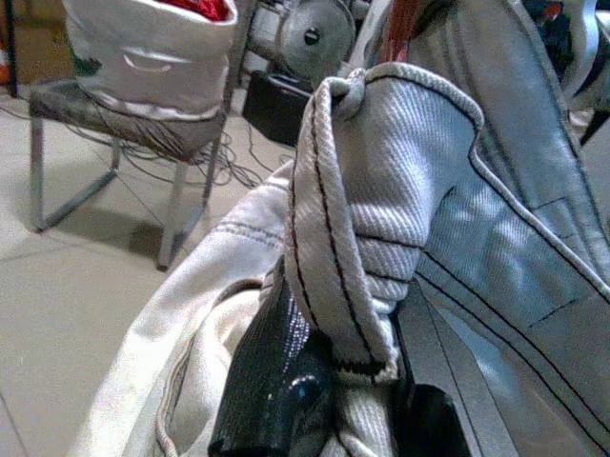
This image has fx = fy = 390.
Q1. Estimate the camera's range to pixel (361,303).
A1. 2.5 in

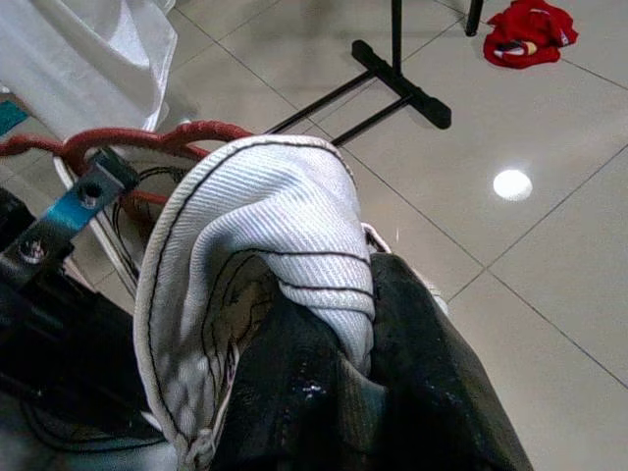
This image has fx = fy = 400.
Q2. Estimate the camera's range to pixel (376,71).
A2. 42.7 in

